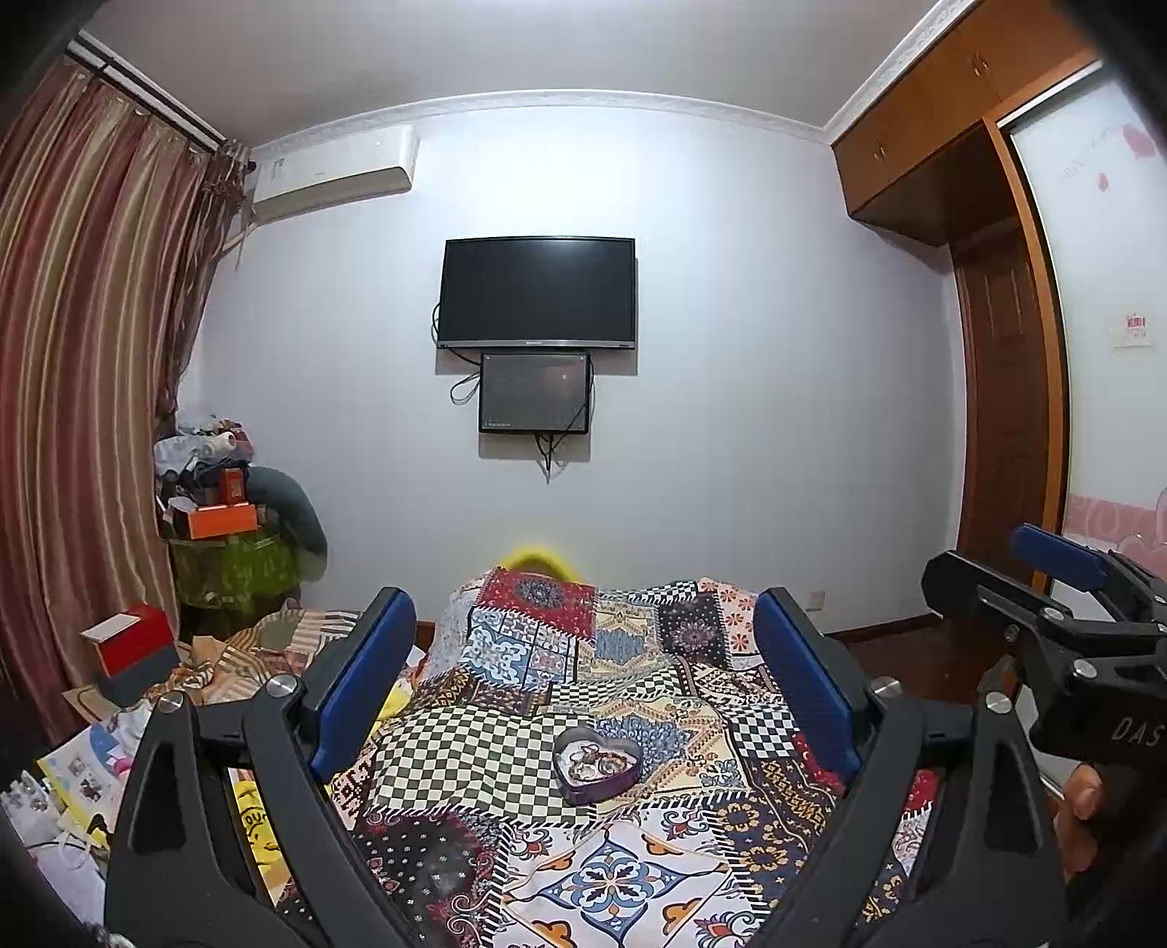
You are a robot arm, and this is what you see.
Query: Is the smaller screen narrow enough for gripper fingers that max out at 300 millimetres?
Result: No
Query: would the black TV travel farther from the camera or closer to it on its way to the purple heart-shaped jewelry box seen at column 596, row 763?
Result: Closer
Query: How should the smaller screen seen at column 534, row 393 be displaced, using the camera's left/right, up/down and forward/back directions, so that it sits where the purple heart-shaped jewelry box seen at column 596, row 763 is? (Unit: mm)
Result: 187 millimetres to the right, 591 millimetres down, 1135 millimetres back
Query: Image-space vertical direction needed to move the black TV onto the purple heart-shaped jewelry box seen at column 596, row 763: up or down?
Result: Down
